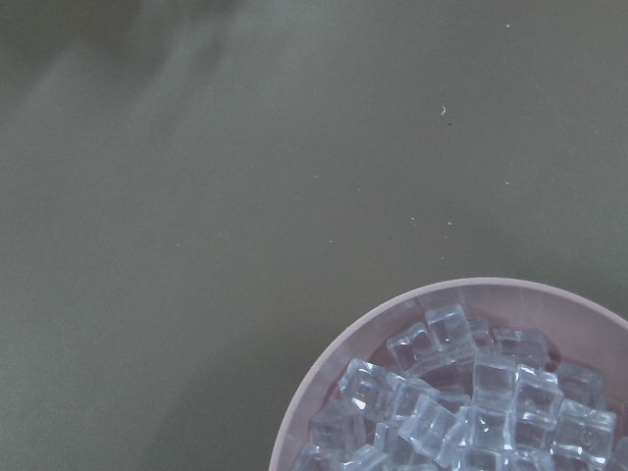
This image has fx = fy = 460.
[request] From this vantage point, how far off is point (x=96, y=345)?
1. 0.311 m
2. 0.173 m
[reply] 1.
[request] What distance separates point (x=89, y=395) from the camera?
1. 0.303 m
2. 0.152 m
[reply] 1.
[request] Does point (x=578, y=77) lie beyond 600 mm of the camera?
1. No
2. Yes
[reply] 1.
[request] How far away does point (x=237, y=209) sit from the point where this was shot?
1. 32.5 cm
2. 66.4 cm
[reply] 1.
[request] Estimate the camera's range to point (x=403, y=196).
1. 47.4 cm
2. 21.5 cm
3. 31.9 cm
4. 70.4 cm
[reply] 3.
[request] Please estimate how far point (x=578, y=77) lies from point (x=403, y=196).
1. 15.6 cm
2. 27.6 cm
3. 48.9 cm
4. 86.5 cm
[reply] 1.
